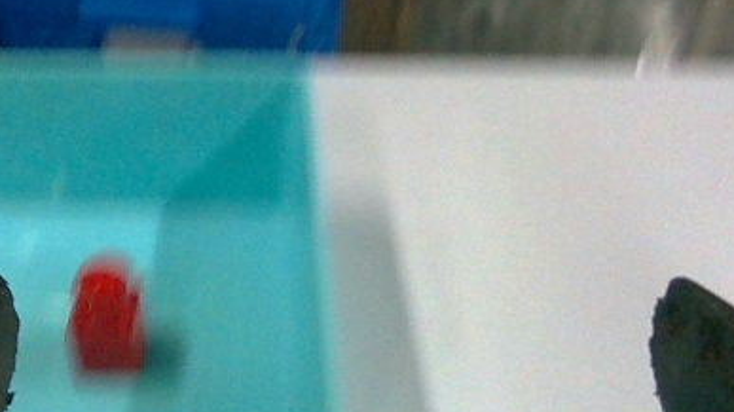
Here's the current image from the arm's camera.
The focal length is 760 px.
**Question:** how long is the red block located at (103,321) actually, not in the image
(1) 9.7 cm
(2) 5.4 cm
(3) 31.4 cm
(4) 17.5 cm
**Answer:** 2

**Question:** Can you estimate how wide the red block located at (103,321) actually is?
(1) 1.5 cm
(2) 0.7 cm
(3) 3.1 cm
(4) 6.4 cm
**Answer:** 3

